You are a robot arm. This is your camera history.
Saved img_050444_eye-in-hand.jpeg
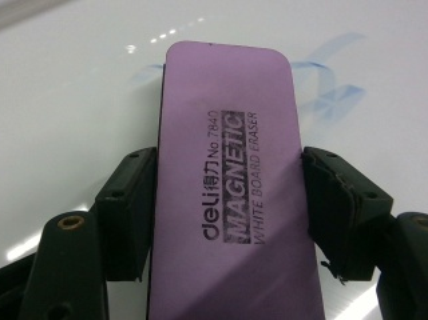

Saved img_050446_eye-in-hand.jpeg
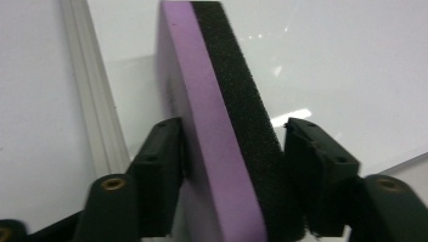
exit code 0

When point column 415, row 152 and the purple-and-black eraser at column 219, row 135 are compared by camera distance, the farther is point column 415, row 152.
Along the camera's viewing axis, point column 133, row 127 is 14.7 centimeters out.
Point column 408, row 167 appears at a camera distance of 14.9 centimeters.
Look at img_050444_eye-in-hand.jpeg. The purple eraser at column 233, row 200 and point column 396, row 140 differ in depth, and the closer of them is the purple eraser at column 233, row 200.
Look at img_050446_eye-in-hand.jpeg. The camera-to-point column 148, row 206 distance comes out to 7.4 centimeters.
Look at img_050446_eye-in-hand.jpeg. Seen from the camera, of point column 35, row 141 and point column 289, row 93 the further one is point column 289, row 93.
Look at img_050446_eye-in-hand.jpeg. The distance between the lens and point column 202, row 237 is 8.8 centimeters.
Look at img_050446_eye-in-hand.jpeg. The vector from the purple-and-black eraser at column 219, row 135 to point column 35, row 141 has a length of 11.4 centimeters.
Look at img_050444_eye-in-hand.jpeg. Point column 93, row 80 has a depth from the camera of 14.4 centimeters.
